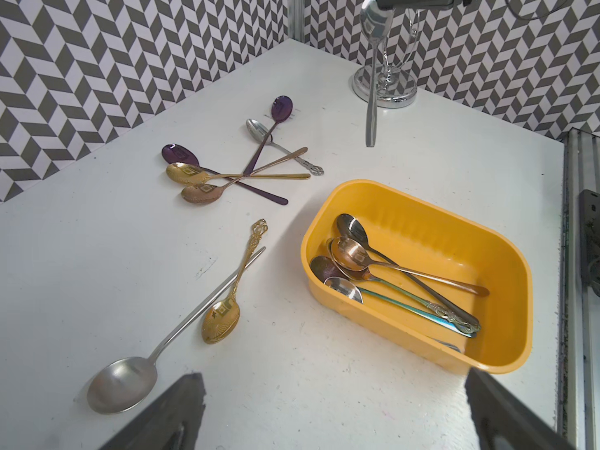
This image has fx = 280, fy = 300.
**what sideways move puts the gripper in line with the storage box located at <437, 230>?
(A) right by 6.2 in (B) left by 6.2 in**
(A) right by 6.2 in

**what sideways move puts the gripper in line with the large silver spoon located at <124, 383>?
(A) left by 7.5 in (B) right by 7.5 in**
(A) left by 7.5 in

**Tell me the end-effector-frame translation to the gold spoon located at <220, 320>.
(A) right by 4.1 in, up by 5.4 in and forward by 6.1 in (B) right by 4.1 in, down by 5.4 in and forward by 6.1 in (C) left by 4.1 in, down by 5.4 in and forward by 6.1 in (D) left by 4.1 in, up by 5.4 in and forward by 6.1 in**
(C) left by 4.1 in, down by 5.4 in and forward by 6.1 in

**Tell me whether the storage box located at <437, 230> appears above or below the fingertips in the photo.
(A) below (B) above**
(B) above

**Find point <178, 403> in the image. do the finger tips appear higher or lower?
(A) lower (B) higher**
(B) higher

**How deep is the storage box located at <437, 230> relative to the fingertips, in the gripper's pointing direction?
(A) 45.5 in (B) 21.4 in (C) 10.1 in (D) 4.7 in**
(C) 10.1 in

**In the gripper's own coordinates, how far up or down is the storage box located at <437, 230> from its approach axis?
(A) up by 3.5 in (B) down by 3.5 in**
(B) down by 3.5 in

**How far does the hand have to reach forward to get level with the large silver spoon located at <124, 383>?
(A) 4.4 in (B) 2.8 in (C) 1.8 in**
(A) 4.4 in

